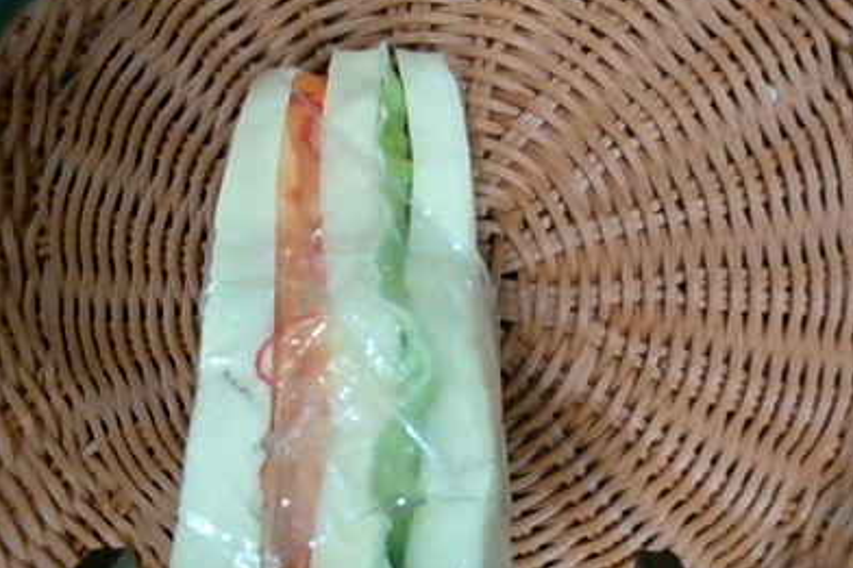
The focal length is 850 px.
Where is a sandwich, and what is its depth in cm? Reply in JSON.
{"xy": [342, 455], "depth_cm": 12.8}
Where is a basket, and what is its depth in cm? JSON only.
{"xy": [732, 238], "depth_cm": 20.1}
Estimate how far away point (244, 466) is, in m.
0.128
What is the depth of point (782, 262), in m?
0.204
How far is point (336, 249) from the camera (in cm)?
15.4
